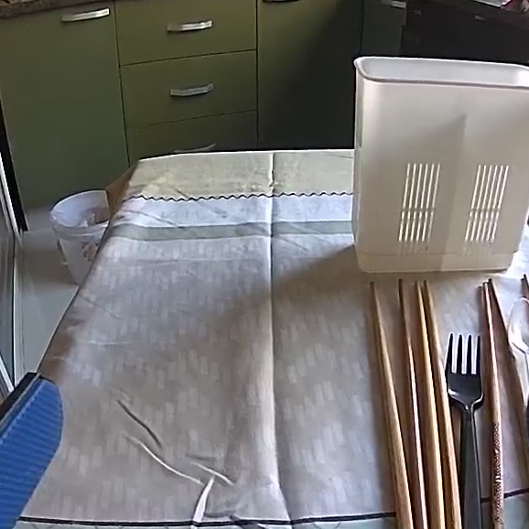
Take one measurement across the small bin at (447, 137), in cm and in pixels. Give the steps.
True span: about 16.4 cm
Edge pixels: (453, 270), (456, 61)
Span in the image = sqrt((456 - 453)^2 + (270 - 61)^2) = 209 px
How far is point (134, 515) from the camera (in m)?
0.250
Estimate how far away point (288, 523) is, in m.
0.249
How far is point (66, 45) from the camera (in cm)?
156.8
